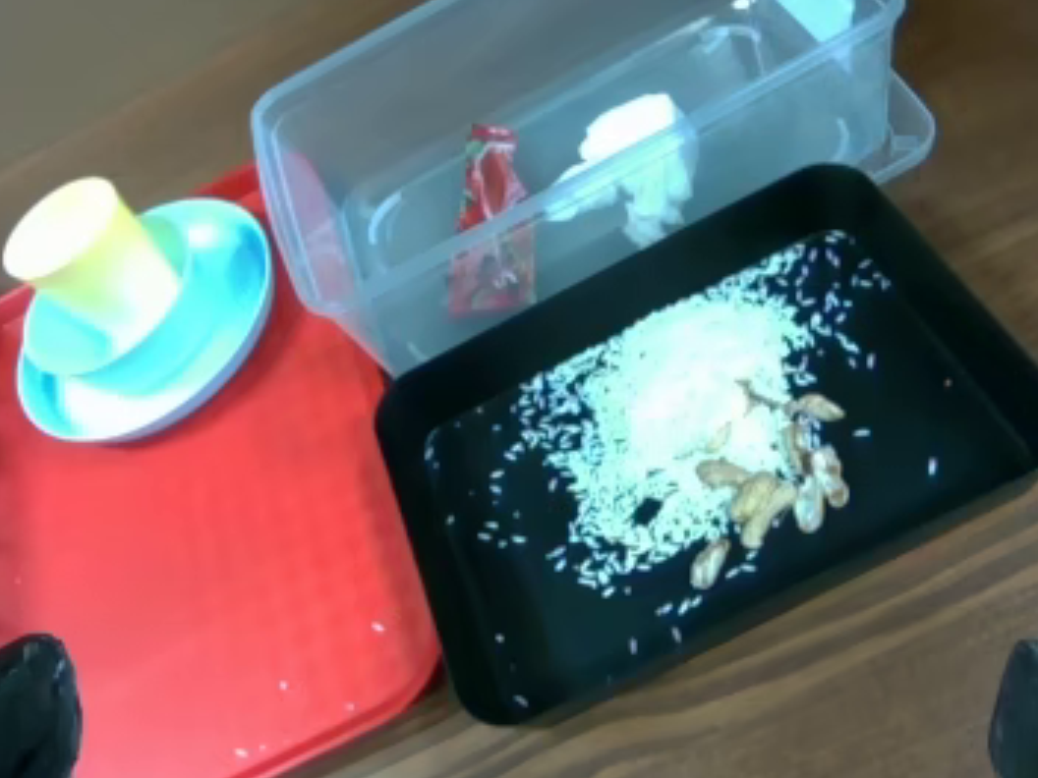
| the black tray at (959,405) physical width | 7 inches |
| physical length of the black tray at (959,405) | 11 inches |
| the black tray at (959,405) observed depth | 16 inches |
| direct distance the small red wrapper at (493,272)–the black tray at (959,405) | 9 inches |
